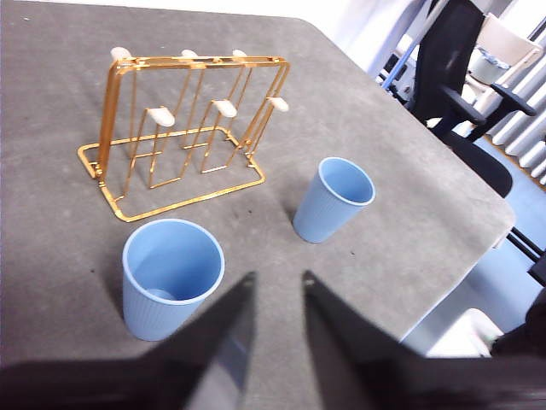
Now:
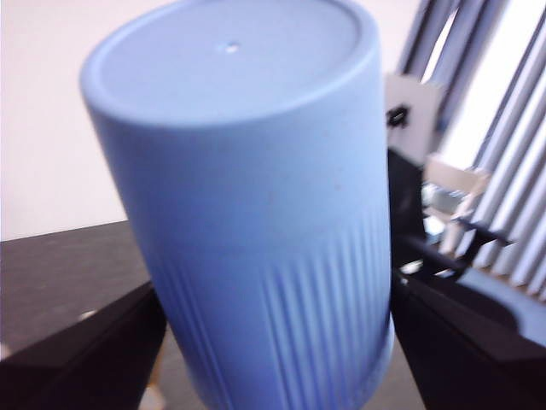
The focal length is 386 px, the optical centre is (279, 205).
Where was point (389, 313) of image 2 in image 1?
on the gripper
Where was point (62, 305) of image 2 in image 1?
hidden
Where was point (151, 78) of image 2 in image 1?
out of view
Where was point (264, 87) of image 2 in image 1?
out of view
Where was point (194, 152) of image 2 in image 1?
out of view
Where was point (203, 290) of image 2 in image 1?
out of view
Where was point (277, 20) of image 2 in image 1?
out of view
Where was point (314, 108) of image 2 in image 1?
out of view
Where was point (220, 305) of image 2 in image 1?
out of view
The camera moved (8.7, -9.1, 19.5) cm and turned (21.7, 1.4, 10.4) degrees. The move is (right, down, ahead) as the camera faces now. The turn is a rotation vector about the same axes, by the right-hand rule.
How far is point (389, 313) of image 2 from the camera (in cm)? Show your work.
Match in image 1: it moves with the camera, so can't triangulate
Depth by eye ≈ 11.8 cm
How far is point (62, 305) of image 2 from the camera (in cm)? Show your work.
Match in image 1: hidden, so can't triangulate
Depth by eye ≈ 55.5 cm
